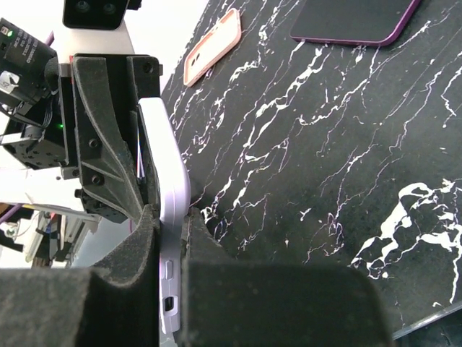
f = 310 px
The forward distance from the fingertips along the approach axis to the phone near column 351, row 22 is 0.241m.
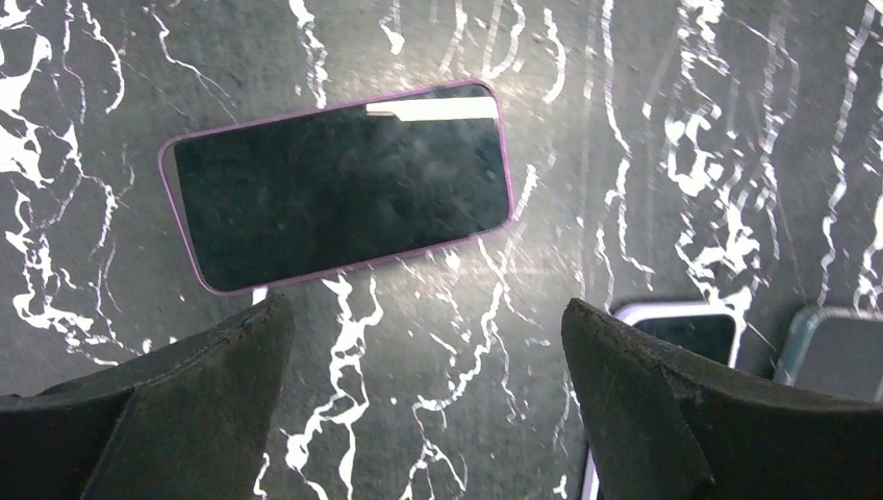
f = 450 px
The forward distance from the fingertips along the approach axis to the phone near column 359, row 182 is 0.070m.
